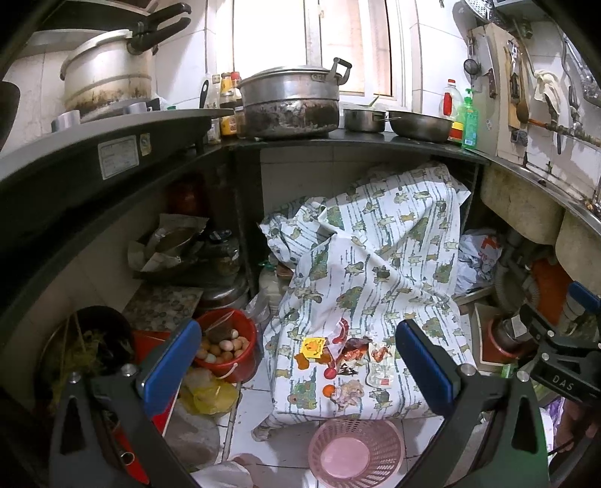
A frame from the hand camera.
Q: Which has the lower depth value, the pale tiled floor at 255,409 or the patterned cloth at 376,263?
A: patterned cloth
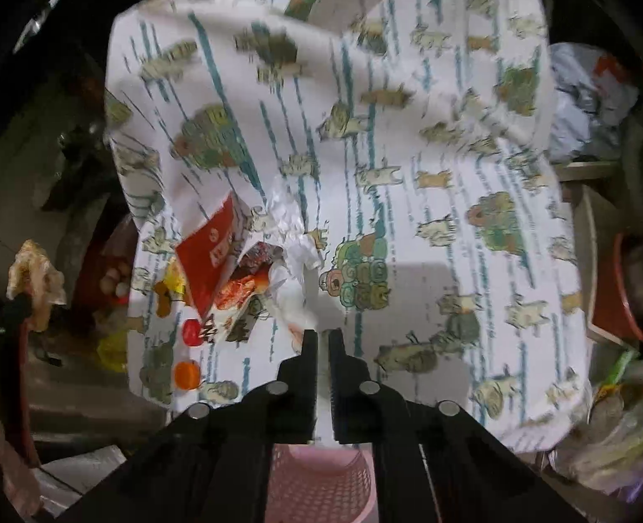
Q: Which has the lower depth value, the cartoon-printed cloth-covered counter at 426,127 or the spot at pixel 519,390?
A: spot at pixel 519,390
